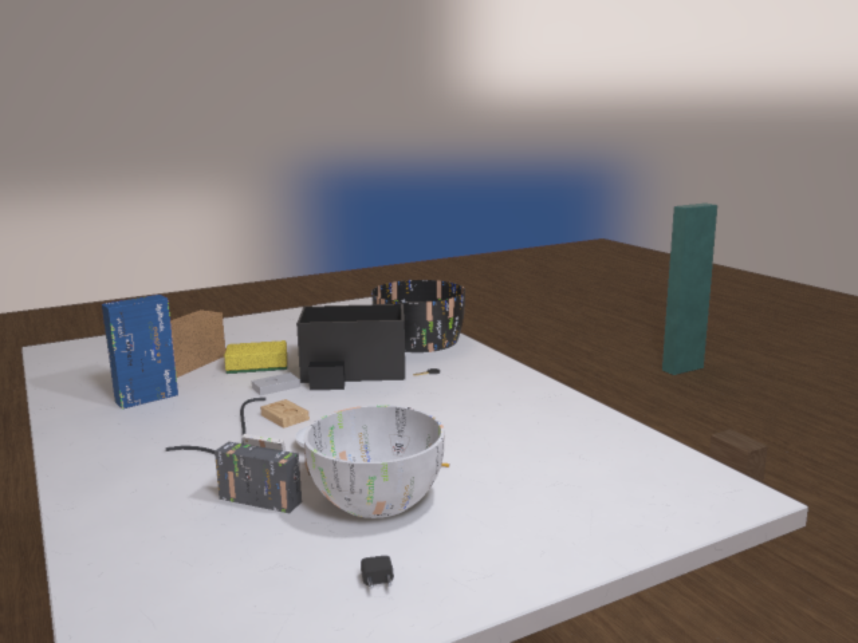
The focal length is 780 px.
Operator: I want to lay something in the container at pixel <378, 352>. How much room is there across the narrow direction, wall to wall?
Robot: About 4.2 in.
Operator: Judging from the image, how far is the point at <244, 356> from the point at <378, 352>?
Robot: About 10.2 in.
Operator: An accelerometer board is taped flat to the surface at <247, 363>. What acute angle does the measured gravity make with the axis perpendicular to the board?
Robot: About 90 deg.
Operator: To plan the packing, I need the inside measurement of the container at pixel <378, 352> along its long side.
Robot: About 7.1 in.
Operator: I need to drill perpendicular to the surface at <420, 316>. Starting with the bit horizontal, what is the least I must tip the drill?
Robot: About 3 deg.
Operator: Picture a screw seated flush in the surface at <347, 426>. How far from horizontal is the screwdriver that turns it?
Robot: About 6 deg.
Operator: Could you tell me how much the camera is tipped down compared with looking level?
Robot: About 16 deg.
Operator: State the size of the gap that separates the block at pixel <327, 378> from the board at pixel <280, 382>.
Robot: About 0.7 in.
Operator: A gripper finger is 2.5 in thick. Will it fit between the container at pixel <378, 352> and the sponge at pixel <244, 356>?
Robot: No.
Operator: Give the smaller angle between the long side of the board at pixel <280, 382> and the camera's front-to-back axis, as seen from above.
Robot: About 59 deg.
